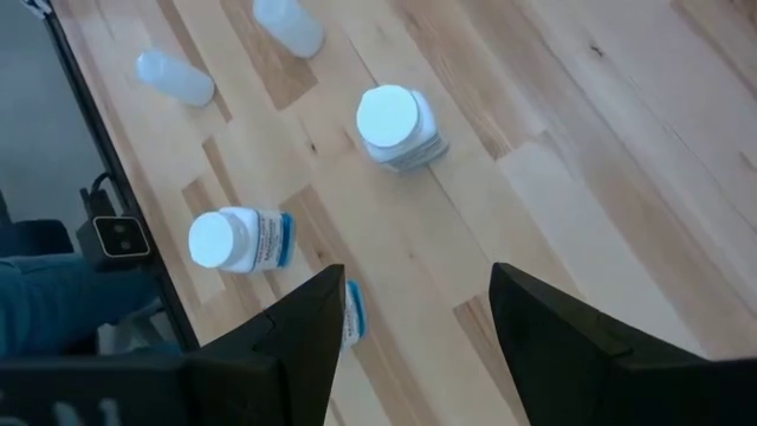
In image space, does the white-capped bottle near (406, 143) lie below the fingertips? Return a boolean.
false
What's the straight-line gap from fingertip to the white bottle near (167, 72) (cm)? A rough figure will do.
33
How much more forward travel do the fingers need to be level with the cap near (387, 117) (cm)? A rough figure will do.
15
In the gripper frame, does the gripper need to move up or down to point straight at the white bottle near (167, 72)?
up
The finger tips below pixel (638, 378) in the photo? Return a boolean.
false
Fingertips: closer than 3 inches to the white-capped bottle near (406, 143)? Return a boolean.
false
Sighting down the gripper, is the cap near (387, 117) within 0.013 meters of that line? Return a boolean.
false
